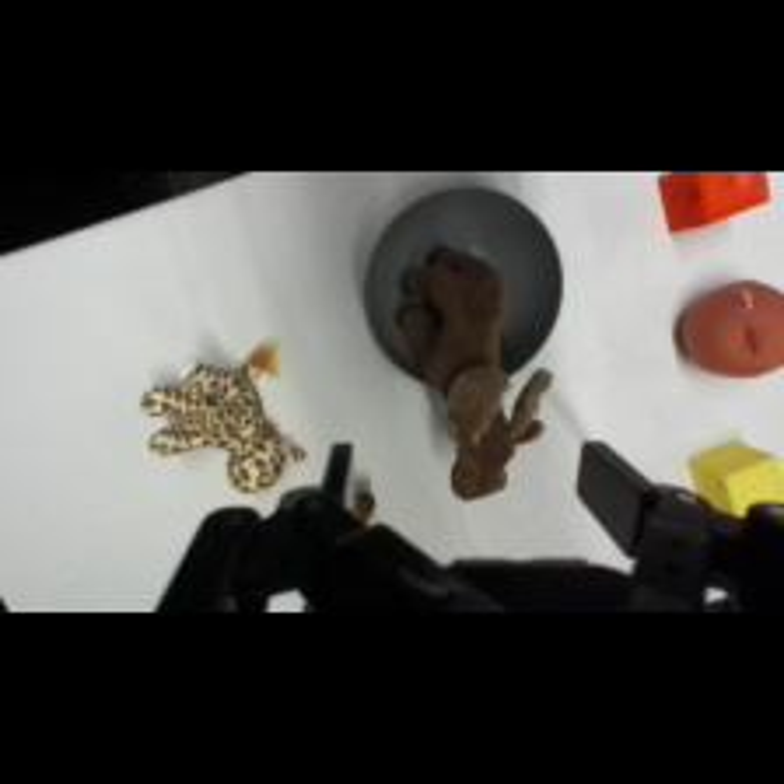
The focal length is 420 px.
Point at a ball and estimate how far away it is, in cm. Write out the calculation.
Pixel: (736, 327)
Endpoints: (729, 285), (729, 376)
Apparent span = 376 - 285 = 91 px
Actual span ≈ 8.6 cm
Depth = focal length × actual span / apparent span = 420 × 8.6 / 91 = 39.7 cm
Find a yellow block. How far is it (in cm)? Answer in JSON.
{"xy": [736, 477], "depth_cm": 43.4}
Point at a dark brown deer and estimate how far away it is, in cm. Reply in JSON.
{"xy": [467, 351], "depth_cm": 36.0}
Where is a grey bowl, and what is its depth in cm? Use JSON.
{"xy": [526, 246], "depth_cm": 40.1}
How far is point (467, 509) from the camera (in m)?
0.484
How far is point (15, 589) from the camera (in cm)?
47.9
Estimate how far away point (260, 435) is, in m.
0.424
